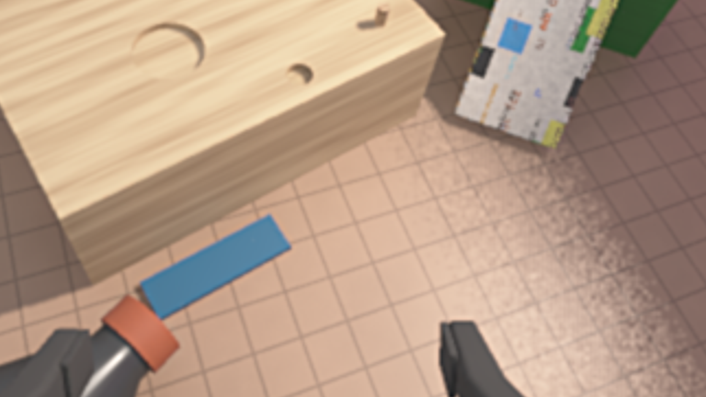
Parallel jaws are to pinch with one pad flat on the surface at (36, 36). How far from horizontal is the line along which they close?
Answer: 90 degrees
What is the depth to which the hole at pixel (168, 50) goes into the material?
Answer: 4 mm
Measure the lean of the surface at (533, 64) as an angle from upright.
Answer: 41 degrees
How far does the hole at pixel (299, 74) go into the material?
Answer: 5 mm
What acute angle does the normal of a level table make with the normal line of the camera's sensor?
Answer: 29 degrees
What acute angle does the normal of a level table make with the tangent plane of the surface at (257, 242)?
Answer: 90 degrees
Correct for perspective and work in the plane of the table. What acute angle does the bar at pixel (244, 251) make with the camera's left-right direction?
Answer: 34 degrees
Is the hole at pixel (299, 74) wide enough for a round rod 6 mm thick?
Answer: Yep
